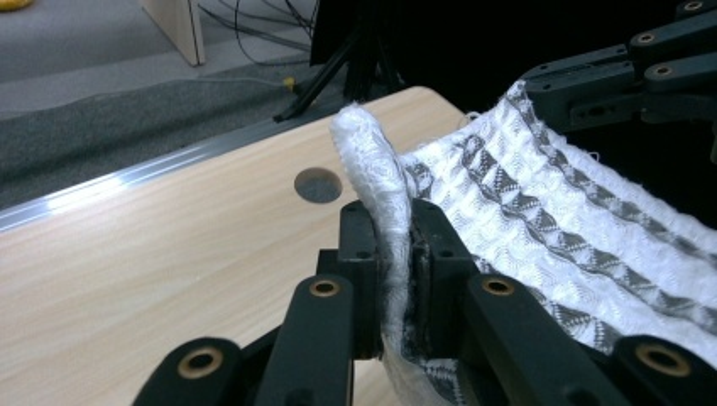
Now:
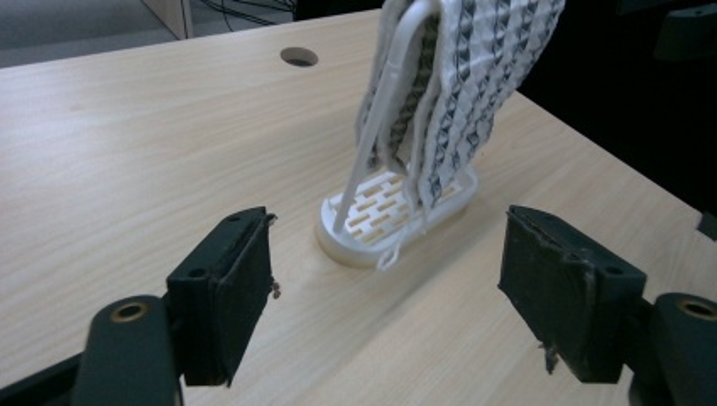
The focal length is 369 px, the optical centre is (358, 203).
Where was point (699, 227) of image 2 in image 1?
out of view
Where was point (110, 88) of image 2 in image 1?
[72, 279]
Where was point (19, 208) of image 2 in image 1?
out of view
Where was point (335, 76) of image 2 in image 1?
hidden
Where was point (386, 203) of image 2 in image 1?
out of view
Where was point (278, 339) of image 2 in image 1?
out of view
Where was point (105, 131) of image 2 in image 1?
[56, 369]
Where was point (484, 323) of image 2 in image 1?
out of view
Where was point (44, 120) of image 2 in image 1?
out of view
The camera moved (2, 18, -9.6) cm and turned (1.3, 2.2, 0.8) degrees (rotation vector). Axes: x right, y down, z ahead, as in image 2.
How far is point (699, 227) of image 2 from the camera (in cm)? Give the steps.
Match in image 1: out of view, so can't triangulate
Depth by eye ≈ 41.7 cm
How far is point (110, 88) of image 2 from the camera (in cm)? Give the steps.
Match in image 1: (72, 279)
Lens distortion: small
Without the rotation = (72, 279) rotated by (-1.3, -2.2, -0.8) degrees = (48, 295)
Shift in y = 295 - 88 = 207 px
Pixels from centre = 295 - 203 = 92 px
Depth = (focal length * move down - pixels from centre * move ahead) / shift = (369 * 18 - 92 * (-9.6)) / 207 = (6642 - (-883.2)) / 207 = 7525.2 / 207 = 36.4 cm
